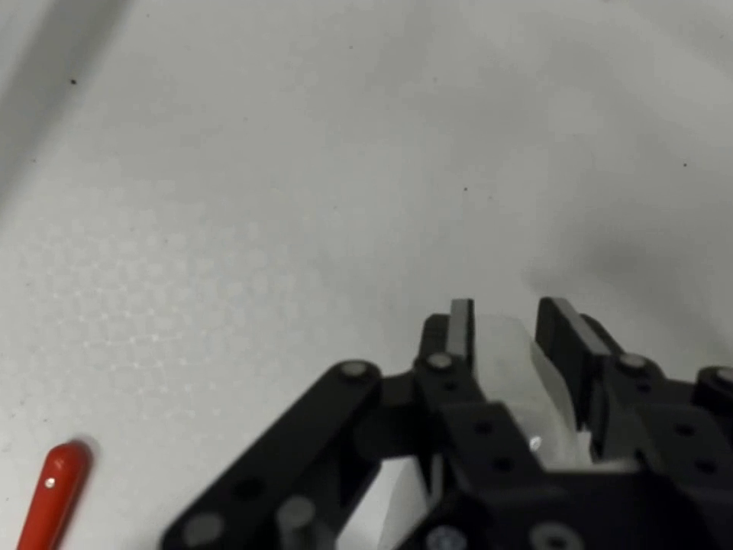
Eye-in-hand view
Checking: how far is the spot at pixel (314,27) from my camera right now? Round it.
It's about 9 inches away.
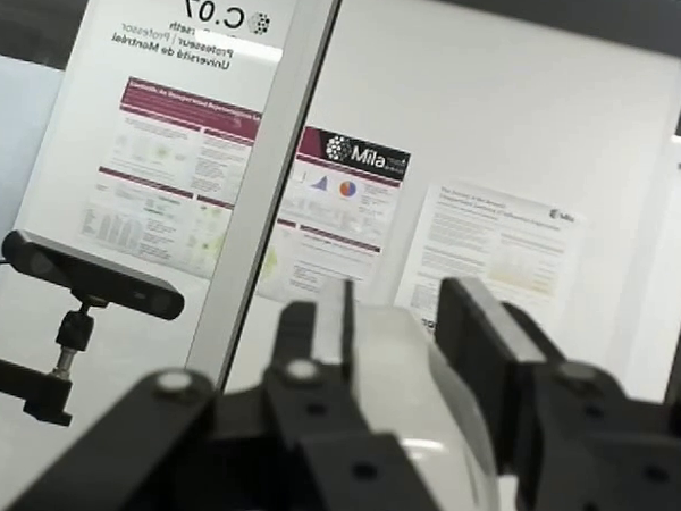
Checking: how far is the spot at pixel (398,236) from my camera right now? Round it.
It's about 101 inches away.
